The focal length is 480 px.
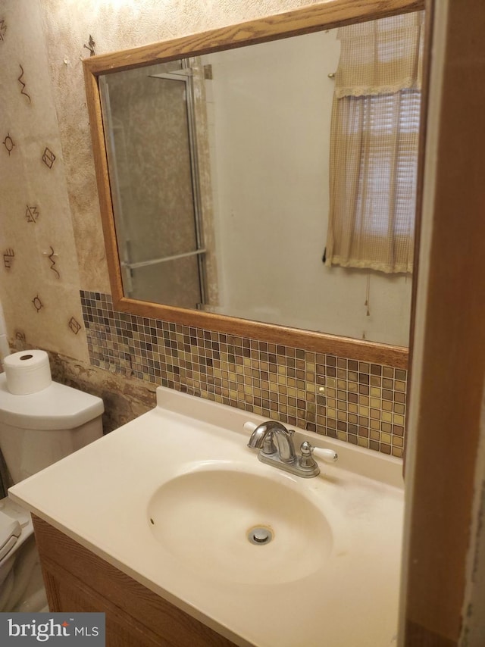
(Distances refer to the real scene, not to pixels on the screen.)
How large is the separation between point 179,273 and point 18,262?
71cm

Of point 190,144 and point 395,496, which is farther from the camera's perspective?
point 190,144

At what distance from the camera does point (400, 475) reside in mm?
1001

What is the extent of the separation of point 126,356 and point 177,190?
52cm

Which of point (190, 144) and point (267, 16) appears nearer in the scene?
point (267, 16)

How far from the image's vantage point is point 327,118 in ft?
3.14

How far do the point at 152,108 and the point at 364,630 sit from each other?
3.85 ft

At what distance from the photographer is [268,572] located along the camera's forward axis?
91 centimetres

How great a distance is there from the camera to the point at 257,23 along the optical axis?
3.13 ft

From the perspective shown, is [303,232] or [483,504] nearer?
[483,504]

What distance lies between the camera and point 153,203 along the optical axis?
129cm

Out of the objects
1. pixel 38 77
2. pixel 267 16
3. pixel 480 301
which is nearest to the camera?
pixel 480 301

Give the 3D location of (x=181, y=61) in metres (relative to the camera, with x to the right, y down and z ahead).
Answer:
(-0.14, -0.60, 1.11)

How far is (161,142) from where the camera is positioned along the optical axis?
4.01ft

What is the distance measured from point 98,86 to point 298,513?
44.5 inches

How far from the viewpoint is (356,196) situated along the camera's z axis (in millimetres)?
959

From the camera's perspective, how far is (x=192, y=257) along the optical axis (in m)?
1.25

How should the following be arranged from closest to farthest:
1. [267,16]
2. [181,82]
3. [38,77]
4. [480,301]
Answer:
1. [480,301]
2. [267,16]
3. [181,82]
4. [38,77]

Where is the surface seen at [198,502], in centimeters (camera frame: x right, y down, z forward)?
(-10, 40, 109)

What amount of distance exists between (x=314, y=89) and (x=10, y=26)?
0.98 m

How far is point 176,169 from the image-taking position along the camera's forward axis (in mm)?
1213

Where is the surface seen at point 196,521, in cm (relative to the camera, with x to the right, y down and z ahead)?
(-10, 43, 104)

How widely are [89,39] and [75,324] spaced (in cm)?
81
